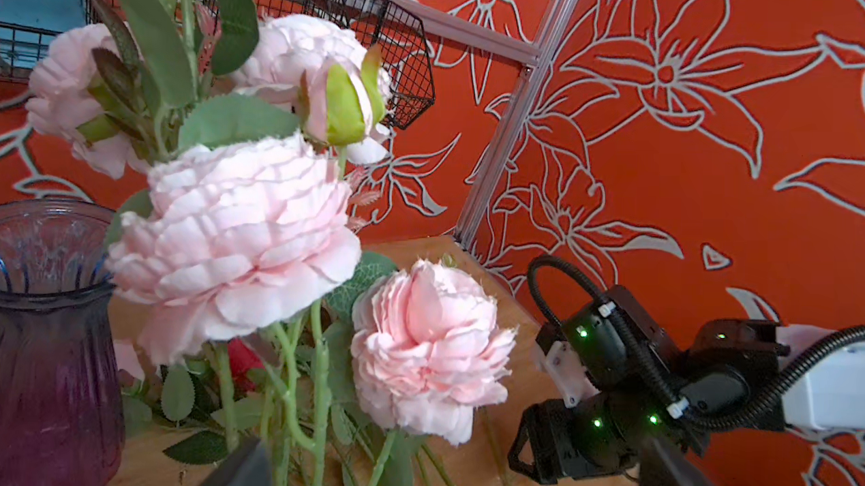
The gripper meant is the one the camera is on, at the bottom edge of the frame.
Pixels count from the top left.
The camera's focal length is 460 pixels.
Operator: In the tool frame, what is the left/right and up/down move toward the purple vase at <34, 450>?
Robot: Left: 28.0 cm, then down: 19.4 cm.
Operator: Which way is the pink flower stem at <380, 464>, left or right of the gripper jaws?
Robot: Left.
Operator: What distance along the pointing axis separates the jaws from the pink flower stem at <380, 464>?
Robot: 7.2 cm.
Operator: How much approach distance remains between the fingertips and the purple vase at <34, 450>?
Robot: 14.8 cm.
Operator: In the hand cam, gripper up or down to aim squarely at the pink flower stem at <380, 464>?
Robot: Down.
